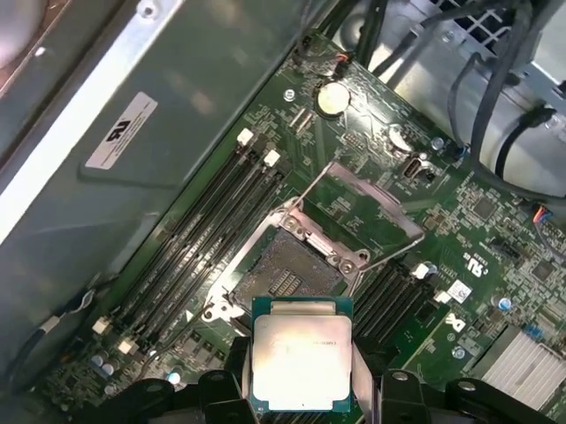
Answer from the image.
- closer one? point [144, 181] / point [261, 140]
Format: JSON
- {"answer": "point [144, 181]"}
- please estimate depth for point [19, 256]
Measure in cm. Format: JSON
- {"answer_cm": 11.7}
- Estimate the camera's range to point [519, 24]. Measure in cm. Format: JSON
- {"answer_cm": 15.4}
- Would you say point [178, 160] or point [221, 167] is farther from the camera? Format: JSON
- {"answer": "point [221, 167]"}
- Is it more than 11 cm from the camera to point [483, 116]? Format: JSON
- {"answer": true}
